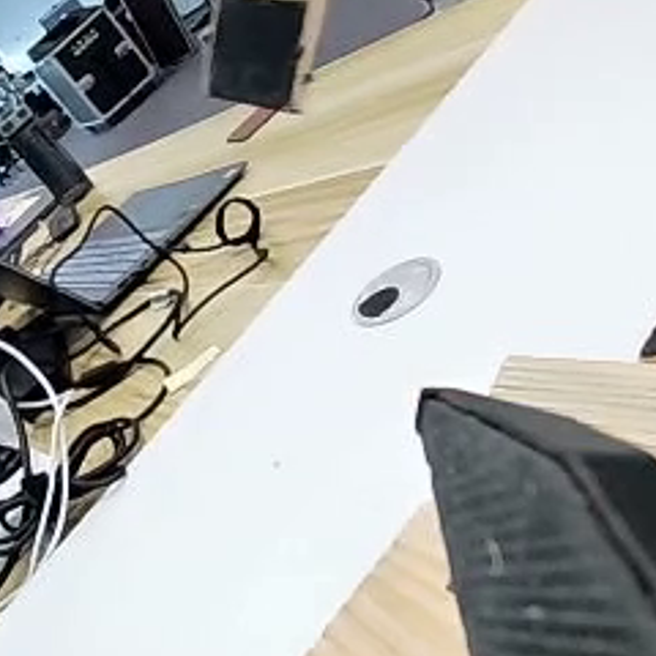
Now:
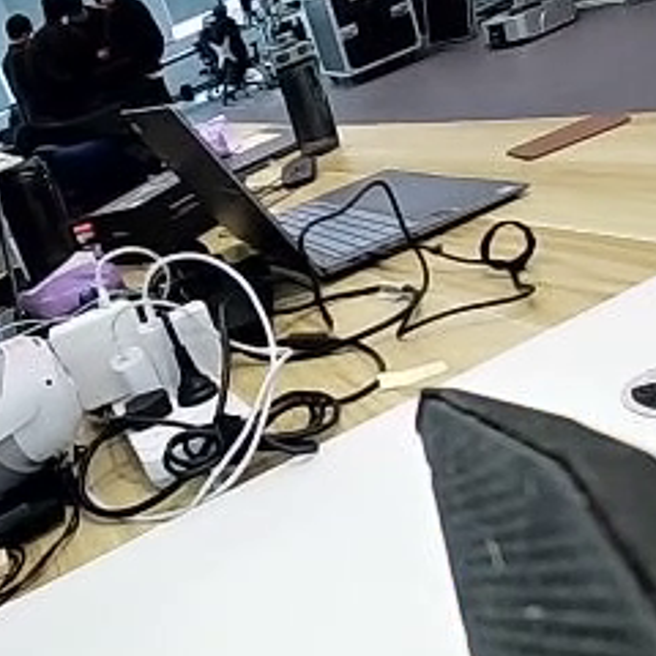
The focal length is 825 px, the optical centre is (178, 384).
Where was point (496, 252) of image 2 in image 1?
[230, 232]
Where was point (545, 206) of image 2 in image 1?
[262, 176]
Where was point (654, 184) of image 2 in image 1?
[346, 124]
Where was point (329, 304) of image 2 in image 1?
[112, 333]
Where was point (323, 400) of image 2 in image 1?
[120, 424]
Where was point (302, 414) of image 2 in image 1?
[105, 444]
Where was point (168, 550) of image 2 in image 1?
[14, 633]
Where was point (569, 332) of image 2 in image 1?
[302, 276]
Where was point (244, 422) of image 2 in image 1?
[48, 476]
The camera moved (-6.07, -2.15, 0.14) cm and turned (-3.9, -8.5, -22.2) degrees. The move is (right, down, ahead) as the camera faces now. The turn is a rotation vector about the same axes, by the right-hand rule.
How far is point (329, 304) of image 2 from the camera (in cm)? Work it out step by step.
Same point in image 1: (112, 333)
Lens distortion: small
Corrected for the turn = (112, 333) rotated by (3.9, 8.5, 22.2) degrees = (267, 280)
Disparity in x = 267 − 329 = -62 px
Pixels from centre = 267 − 178 = 89 px
Depth = (focal length × move right − pixels from centre × move ahead) / disparity = (825 × (-6.07) − 89 × 0.14) / (-62) = (-5007.75 − 12.46) / (-62) = -5020.21 / (-62) = 81.0 cm
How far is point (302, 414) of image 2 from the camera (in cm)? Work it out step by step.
Same point in image 1: (105, 444)
Lens distortion: small
Corrected for the turn = (105, 444) rotated by (3.9, 8.5, 22.2) degrees = (218, 380)
Disparity in x = 218 − 302 = -84 px
Pixels from centre = 218 − 178 = 40 px
Depth = (focal length × move right − pixels from centre × move ahead) / disparity = (825 × (-6.07) − 40 × 0.14) / (-84) = (-5007.75 − 5.6) / (-84) = -5013.35 / (-84) = 59.7 cm
